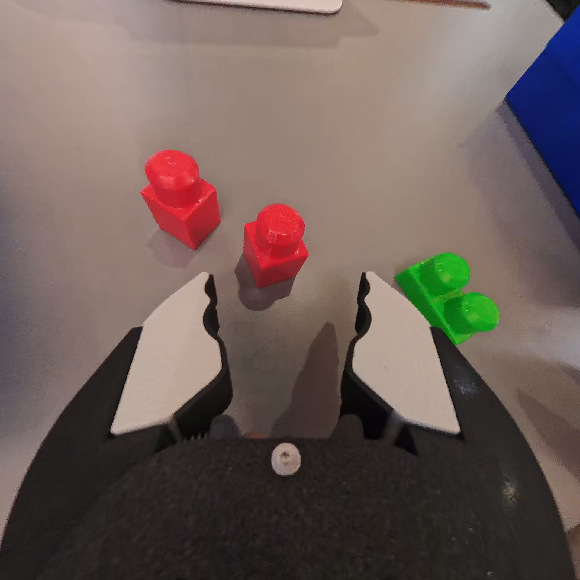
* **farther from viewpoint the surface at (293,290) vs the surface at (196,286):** The surface at (293,290).
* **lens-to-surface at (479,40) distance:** 34.6 cm.
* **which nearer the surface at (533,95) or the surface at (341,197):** The surface at (341,197).
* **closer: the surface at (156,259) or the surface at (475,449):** The surface at (475,449).
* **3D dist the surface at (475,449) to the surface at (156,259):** 18.5 cm.
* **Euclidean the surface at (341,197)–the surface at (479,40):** 37.7 cm.
